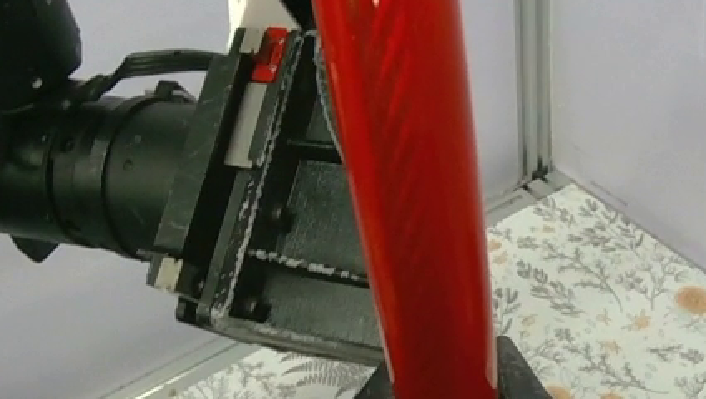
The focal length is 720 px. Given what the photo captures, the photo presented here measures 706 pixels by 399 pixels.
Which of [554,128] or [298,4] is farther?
[554,128]

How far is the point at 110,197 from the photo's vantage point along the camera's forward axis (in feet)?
0.84

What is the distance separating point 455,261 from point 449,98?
0.70 inches

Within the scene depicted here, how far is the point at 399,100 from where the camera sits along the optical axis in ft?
0.23

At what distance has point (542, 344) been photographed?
70.5cm

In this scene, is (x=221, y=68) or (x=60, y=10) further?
(x=60, y=10)

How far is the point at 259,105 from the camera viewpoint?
0.790ft

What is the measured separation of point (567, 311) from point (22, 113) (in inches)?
23.40

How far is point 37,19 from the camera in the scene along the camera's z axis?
25.2 cm

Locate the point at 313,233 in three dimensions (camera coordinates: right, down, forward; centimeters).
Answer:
(-1.2, 1.1, 22.8)

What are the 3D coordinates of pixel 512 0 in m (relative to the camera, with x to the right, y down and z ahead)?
(0.185, -0.228, 0.832)

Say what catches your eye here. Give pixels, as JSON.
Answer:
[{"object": "cable", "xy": [412, 190]}]

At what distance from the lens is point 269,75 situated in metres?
0.24

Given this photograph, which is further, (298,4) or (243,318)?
(298,4)

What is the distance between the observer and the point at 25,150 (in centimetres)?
26.6

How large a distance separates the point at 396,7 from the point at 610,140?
31.90 inches

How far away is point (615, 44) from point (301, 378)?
480 millimetres

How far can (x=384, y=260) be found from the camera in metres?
0.08
